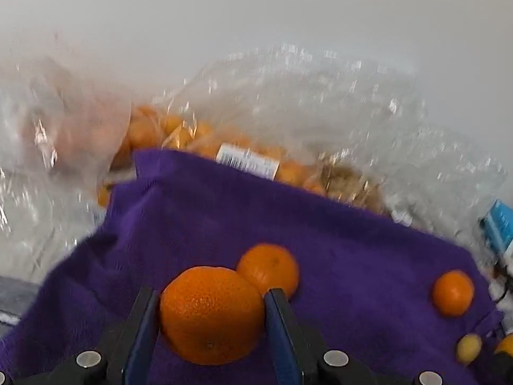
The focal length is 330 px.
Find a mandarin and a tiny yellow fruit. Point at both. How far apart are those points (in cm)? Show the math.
Mandarin: pixel (268, 267), depth ≈ 19.2 cm
Tiny yellow fruit: pixel (470, 347), depth ≈ 18.3 cm
Gap across the image ≈ 18.8 cm
Depth gap = 19.2 - 18.3 = 0.9 cm
Distance = √(gap across the image² + depth gap²) = √(18.8² + 0.9²) = 18.8 cm
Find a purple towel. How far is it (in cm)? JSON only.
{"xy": [349, 259], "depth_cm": 26.2}
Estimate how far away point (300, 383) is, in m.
0.068
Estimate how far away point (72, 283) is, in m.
0.128
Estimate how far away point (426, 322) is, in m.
0.219
